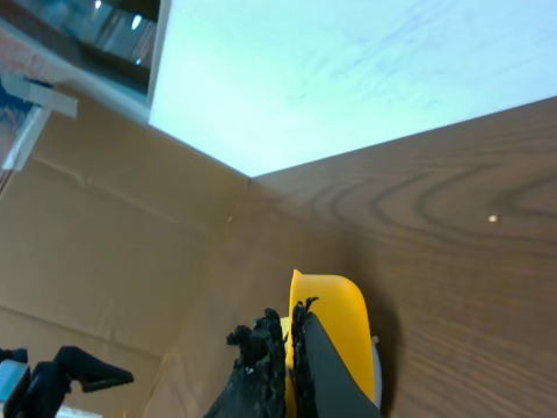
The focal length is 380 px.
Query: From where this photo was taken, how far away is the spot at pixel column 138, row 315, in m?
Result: Looks like 1.088 metres.
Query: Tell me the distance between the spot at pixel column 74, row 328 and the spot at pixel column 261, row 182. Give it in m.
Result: Looks like 0.656 metres.
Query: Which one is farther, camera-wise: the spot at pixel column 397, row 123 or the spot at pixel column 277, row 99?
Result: The farther one is the spot at pixel column 277, row 99.
